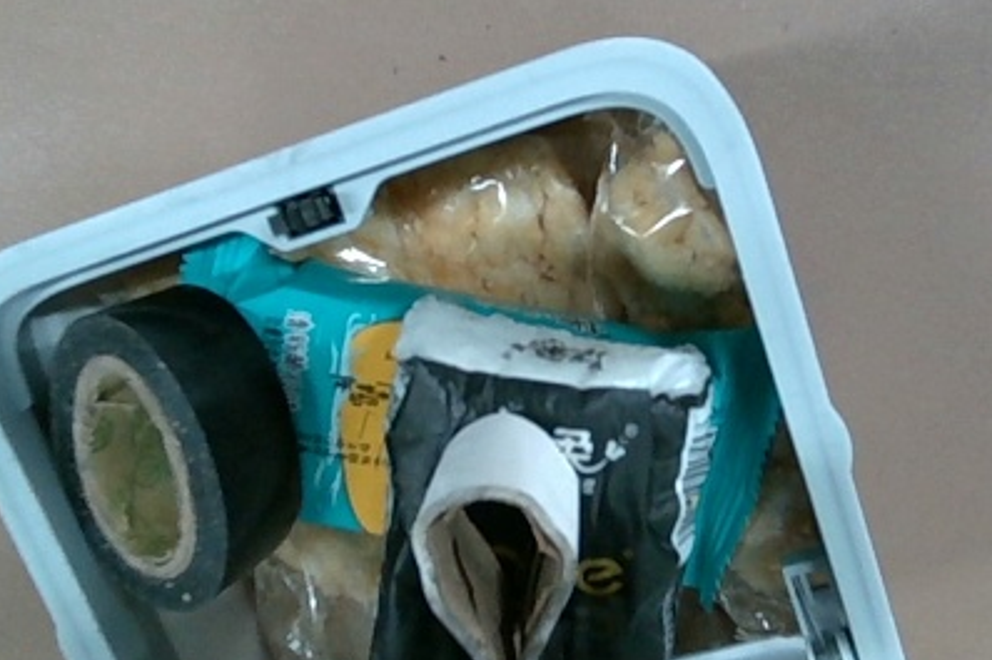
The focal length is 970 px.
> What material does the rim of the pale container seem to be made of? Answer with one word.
Plastic
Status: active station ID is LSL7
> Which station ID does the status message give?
The active station ID is LSL7.
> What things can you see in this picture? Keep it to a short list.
Pale container, black tape roll, teal packet, black-and-white packet, white paper tube, clear-wrapped snacks
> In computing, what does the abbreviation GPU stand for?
Graphics processing unit
> Where do I need to move, side to side and up and down, to be pointing at the crumpled dark wrapper near (634, 514)?
Right 1.9 cm; up 2.5 cm
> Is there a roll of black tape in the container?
Yes, a roll of black tape is on the left side of the container.
